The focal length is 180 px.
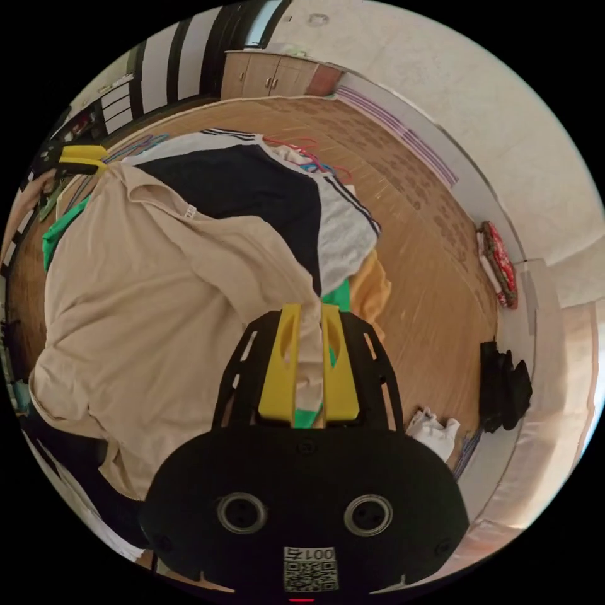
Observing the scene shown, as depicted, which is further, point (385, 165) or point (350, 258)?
point (385, 165)

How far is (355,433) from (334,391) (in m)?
0.021

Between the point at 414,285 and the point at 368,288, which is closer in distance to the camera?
the point at 368,288

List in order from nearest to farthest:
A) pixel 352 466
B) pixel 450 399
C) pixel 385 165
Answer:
pixel 352 466
pixel 450 399
pixel 385 165

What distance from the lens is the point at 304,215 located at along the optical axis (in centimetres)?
28.2

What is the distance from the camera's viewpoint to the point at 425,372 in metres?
0.413

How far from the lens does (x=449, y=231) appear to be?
682 mm

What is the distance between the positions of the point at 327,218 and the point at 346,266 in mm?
100

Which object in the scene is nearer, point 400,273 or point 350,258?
point 350,258

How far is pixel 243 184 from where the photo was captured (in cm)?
27.3

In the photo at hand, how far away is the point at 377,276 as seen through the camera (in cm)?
30.8

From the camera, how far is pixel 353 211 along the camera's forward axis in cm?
31.7

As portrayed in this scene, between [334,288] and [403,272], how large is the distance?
0.320 metres

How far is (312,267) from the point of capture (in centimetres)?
25.6

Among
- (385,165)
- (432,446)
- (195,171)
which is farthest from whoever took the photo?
(385,165)

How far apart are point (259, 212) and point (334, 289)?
0.584 ft

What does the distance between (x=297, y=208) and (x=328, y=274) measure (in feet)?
0.442

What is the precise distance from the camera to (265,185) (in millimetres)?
284

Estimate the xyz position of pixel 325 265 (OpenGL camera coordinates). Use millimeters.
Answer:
(32, 67, -265)

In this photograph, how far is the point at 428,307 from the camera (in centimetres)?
46.8

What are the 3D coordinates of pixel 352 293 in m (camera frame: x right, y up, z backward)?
(0.082, 0.027, -0.295)

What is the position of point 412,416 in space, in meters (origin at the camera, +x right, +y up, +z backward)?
(0.288, -0.285, -0.369)

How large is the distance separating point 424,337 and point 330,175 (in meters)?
0.495
